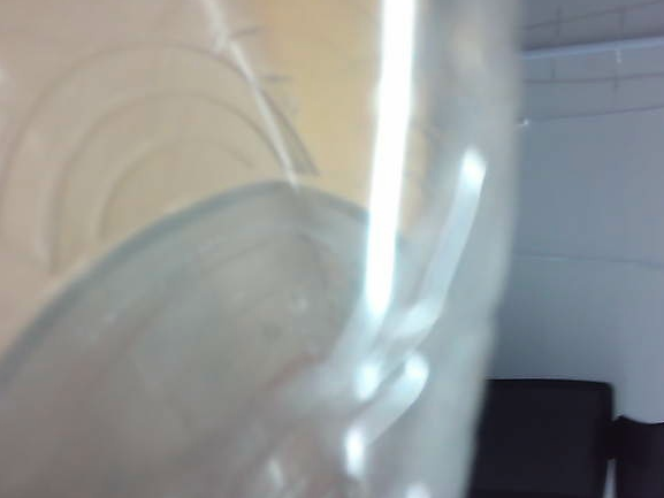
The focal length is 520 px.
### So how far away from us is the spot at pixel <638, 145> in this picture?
148.4 centimeters

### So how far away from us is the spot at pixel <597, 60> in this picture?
149.4 centimeters

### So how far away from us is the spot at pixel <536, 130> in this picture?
159.5 centimeters

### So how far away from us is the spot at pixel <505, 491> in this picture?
151.6 centimeters

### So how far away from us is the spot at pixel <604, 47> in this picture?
148.1 centimeters

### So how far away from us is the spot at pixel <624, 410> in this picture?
159.3 centimeters

